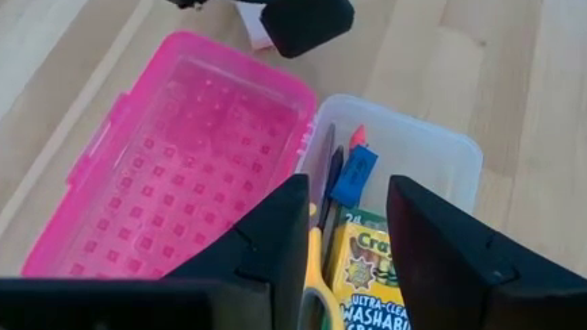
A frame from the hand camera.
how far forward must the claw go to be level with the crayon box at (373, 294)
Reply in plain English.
The approach-axis offset between the TCP and the crayon box at (373, 294) is 0.13 meters.
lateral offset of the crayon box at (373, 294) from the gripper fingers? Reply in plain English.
Compared with the fingertips, the crayon box at (373, 294) sits off to the side by 0.03 meters to the right.
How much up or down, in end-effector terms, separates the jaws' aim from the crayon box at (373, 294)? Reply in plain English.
On the wrist cam picture, the crayon box at (373, 294) is away from where the fingers aim, vertically, by 0.15 meters down.
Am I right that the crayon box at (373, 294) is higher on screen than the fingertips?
No.
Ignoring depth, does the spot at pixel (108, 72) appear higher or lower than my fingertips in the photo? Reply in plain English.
In the photo, the spot at pixel (108, 72) appears higher than the fingertips.
